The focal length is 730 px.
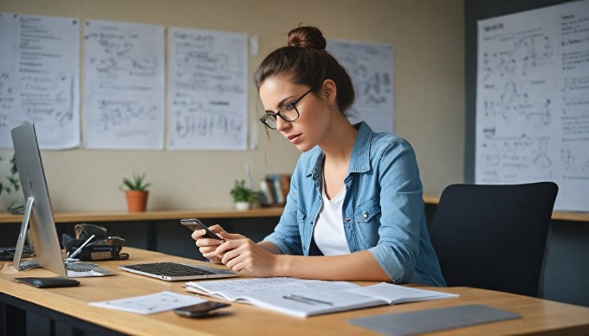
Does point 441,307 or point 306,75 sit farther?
point 306,75

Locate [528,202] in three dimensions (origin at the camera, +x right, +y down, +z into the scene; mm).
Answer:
(663, 97, 2064)

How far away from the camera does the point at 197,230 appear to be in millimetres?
1896

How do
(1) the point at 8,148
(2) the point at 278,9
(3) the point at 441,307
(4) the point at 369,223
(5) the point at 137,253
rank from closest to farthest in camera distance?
(3) the point at 441,307, (4) the point at 369,223, (5) the point at 137,253, (1) the point at 8,148, (2) the point at 278,9

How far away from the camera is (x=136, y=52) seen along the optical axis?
429 centimetres

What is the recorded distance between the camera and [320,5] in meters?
4.93

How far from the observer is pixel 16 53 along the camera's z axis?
4.00 m

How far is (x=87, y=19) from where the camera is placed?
164 inches

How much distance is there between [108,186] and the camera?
4.24 meters

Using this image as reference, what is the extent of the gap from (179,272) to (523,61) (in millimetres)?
3458

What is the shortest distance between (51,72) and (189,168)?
976 mm

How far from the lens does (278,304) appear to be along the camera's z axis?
51.8 inches

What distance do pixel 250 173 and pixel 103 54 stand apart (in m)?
1.16

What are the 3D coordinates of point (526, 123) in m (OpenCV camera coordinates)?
(1.46, -0.28, 4.60)

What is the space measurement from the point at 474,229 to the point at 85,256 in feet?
3.87

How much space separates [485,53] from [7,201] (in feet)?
10.4

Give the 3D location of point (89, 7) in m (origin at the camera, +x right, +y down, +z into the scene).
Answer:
(-1.17, -0.92, 4.16)

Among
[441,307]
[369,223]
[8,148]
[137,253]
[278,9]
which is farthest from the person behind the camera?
[278,9]

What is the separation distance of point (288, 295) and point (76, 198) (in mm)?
2997

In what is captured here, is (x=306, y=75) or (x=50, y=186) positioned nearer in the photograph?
(x=306, y=75)

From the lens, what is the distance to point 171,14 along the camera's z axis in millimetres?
4402

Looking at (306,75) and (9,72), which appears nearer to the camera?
(306,75)

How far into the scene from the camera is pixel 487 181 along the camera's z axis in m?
4.88
